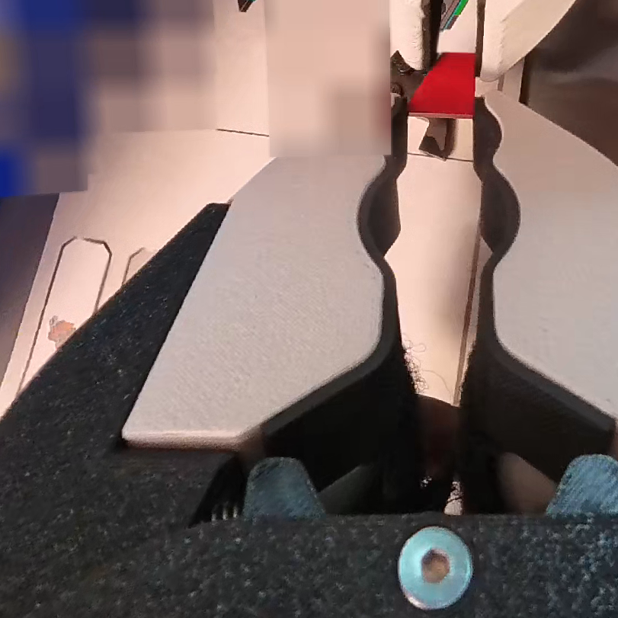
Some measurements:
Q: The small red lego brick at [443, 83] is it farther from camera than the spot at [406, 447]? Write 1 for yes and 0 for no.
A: 0
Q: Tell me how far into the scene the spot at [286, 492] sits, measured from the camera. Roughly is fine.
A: 67 millimetres, roughly.
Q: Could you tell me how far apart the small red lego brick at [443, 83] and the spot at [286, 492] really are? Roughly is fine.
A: My estimate is 94 millimetres.
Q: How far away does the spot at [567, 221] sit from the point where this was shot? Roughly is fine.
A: 84 millimetres from the camera.
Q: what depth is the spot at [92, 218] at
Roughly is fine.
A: 191 millimetres, roughly.
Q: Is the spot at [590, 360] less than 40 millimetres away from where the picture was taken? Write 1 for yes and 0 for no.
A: 0
